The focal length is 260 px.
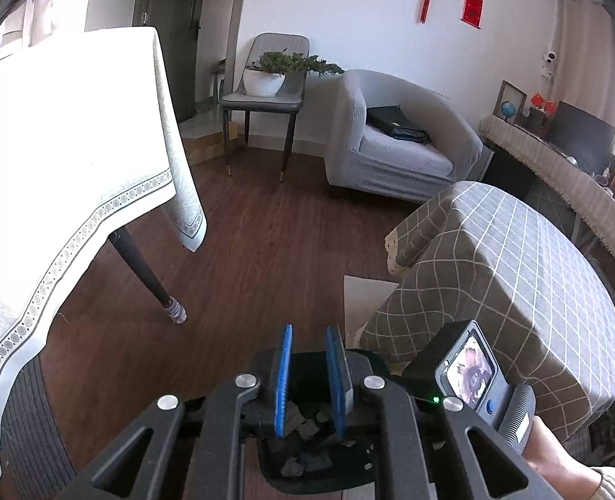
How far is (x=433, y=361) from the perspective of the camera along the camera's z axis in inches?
5.55

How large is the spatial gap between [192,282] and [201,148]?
1.014 metres

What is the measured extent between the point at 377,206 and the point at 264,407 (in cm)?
133.0

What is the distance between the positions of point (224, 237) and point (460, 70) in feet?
5.772

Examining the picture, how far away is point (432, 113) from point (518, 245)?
49.98 inches

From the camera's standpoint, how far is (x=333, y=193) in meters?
1.340

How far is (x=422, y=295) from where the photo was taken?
339 mm

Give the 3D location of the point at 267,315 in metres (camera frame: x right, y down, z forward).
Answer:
(-0.120, 0.195, 0.759)

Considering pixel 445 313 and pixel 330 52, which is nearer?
pixel 445 313

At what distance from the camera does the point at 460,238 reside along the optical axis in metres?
0.280

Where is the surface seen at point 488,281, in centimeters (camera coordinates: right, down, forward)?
(19.2, 3.1, 22.8)

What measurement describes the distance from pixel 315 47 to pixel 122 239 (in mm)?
1522

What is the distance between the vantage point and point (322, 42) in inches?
48.01

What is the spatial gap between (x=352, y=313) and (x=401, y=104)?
50.29 inches

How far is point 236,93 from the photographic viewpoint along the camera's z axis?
120.0 centimetres

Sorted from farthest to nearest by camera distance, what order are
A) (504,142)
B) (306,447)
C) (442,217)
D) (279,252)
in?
(504,142)
(279,252)
(306,447)
(442,217)

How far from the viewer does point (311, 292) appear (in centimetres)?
84.9

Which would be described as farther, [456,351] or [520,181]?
[520,181]

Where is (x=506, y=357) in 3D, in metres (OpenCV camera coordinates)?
(0.208, 0.107, 0.196)

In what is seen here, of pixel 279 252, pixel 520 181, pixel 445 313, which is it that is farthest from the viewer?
pixel 520 181

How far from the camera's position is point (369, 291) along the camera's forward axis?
882mm

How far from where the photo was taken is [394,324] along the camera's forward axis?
388 millimetres

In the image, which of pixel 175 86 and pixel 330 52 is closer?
pixel 330 52
